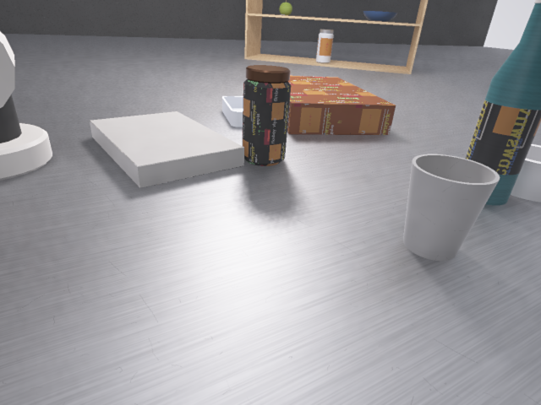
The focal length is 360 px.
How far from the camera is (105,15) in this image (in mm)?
2371

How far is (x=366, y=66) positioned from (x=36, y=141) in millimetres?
1504

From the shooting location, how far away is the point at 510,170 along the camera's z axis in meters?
0.411

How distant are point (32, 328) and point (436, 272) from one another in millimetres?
307

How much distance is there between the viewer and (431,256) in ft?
1.056

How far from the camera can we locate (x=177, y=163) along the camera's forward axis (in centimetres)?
43.2

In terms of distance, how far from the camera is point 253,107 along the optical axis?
1.512ft

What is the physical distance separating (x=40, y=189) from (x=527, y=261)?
0.506 metres

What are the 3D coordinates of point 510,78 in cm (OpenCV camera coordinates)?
(25.3, -13.1, 38.0)

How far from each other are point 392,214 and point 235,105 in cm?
49.4

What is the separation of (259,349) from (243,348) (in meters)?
0.010

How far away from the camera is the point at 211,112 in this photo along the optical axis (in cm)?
74.9

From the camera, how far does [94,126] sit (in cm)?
53.3

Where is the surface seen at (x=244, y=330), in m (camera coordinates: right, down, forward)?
(-0.017, 0.086, 0.239)

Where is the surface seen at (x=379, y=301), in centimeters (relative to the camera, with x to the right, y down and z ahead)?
(8.2, 7.5, 27.1)

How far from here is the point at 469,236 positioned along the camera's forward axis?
14.34 inches

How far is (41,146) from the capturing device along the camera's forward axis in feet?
1.460
